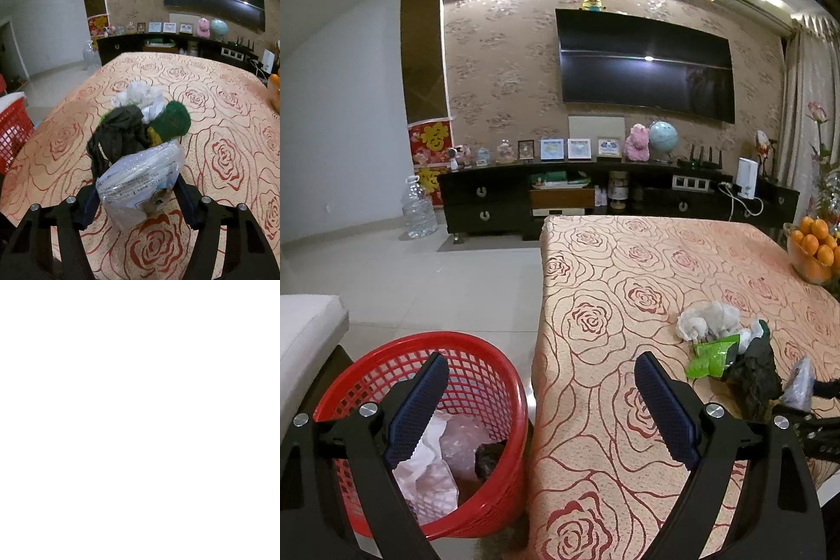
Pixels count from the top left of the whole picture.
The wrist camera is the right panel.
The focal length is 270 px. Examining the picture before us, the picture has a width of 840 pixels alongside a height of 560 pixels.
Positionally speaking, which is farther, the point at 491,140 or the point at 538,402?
the point at 491,140

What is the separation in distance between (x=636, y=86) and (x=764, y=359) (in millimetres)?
1716

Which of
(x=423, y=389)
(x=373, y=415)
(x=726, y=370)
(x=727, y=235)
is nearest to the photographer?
(x=373, y=415)

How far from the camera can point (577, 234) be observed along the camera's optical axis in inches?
23.45

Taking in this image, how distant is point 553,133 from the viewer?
1.581 metres

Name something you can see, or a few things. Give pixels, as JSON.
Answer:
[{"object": "dark television", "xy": [646, 65]}]

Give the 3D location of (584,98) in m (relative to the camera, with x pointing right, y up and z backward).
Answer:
(0.168, 1.095, -1.346)

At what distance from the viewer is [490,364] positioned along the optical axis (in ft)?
0.714

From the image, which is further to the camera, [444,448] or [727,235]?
[727,235]

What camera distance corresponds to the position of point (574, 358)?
11.67 inches

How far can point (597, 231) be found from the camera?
0.608m

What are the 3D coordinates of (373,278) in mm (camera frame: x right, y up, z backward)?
(-1052, 18, -1246)

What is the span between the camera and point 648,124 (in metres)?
1.521

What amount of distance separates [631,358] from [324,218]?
9.508ft

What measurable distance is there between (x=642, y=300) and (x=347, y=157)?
245.6cm

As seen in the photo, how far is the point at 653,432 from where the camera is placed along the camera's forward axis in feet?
0.696

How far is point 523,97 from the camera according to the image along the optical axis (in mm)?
1443

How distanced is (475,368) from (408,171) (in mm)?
1994
